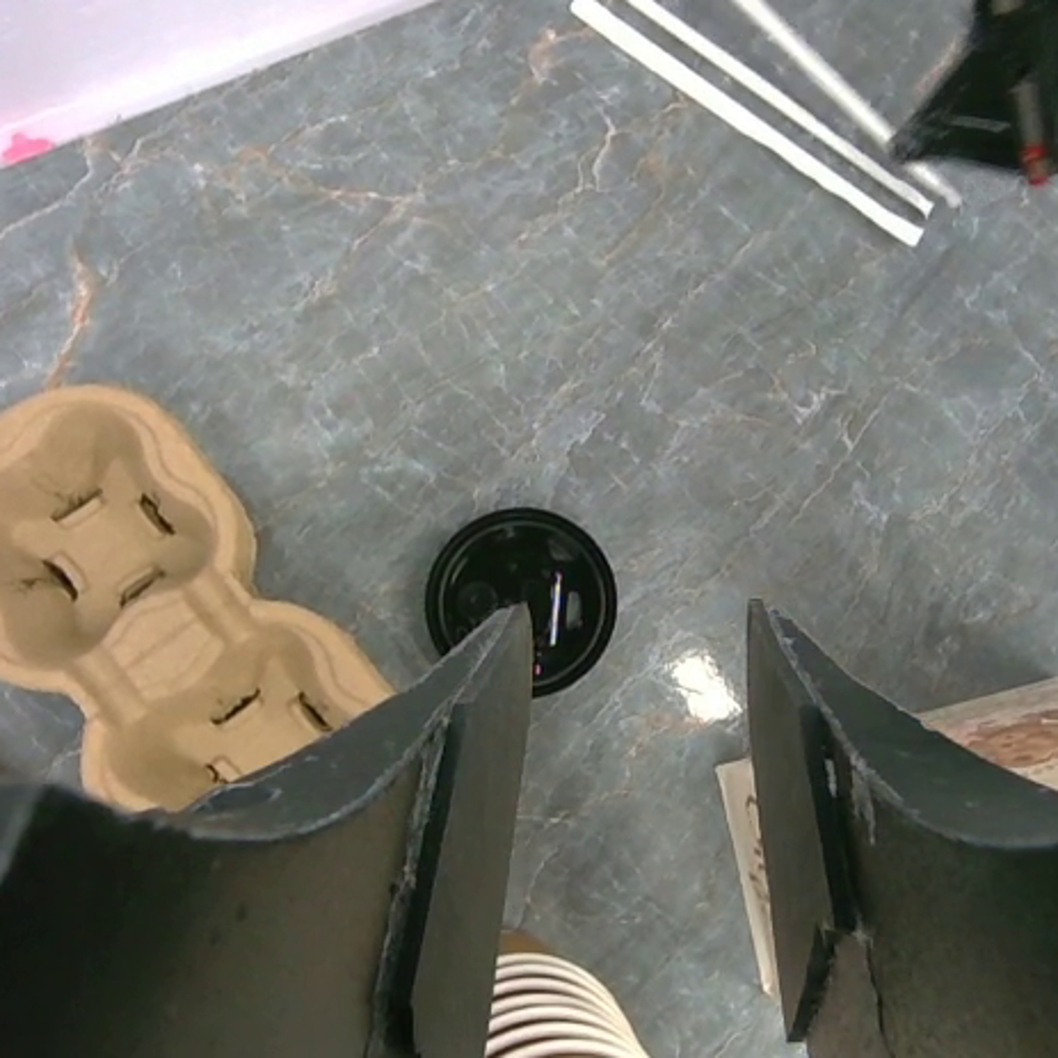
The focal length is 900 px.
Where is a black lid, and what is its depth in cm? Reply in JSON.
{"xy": [513, 556], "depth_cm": 43.7}
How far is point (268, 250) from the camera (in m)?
0.45
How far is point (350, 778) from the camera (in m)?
0.08
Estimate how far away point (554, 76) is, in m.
0.50
